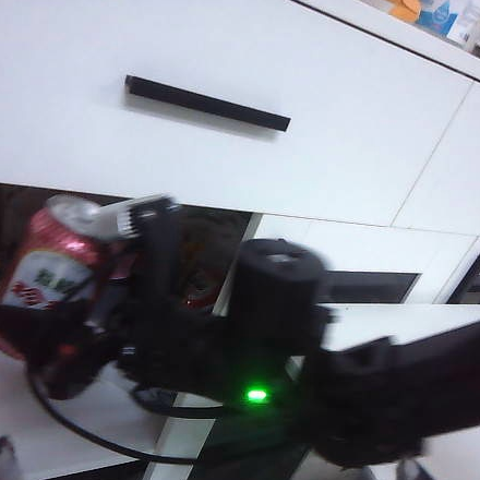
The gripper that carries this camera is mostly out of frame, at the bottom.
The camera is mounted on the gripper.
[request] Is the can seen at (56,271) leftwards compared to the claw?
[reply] Yes.
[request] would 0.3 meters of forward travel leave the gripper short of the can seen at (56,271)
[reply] No.
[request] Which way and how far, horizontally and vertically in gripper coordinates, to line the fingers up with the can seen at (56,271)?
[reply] 0.118 meters left, then 0.083 meters down.
